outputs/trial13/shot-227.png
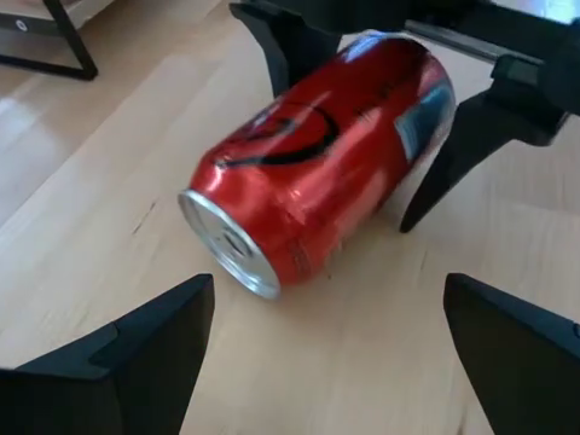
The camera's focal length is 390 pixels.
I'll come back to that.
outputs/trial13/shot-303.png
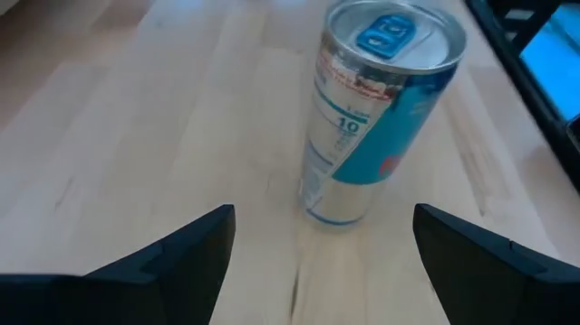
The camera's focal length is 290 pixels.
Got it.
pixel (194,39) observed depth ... 12.6 inches.
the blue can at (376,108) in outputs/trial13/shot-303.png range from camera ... 4.5 inches.
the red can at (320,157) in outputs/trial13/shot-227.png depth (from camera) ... 5.2 inches.
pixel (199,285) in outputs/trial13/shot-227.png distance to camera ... 3.7 inches.
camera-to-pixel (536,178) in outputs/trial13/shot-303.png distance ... 9.6 inches.
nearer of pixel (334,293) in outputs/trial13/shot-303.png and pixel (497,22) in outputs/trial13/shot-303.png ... Pixel (334,293) in outputs/trial13/shot-303.png.
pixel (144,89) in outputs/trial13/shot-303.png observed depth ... 10.4 inches.
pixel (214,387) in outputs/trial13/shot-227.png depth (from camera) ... 6.0 inches.
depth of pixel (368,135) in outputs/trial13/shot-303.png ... 5.0 inches.
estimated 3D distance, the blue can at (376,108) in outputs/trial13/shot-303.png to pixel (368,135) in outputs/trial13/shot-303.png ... 0.6 inches.
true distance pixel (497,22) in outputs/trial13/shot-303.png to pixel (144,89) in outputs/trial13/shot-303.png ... 18.0 inches.
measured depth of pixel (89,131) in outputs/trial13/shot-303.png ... 9.1 inches.
